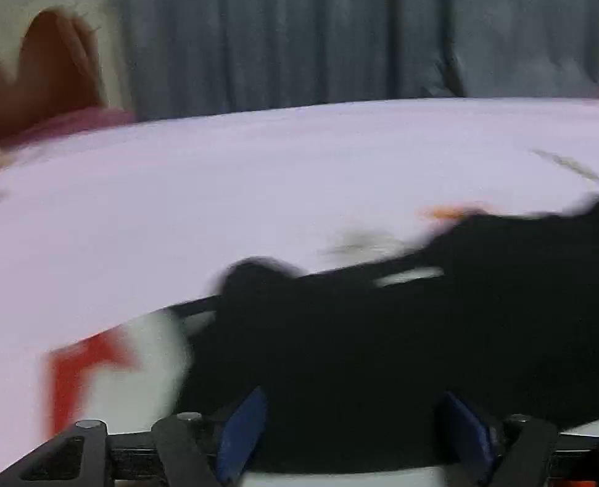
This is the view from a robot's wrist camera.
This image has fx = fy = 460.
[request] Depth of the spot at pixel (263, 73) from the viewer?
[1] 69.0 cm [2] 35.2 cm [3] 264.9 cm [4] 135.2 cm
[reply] 4
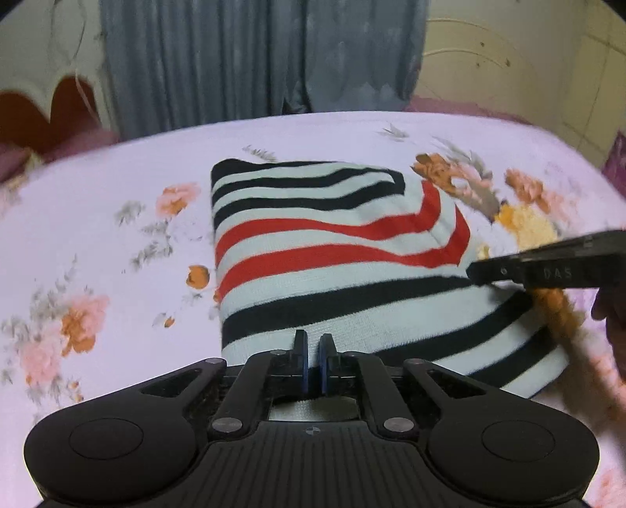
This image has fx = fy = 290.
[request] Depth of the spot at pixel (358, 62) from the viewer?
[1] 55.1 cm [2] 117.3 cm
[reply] 2
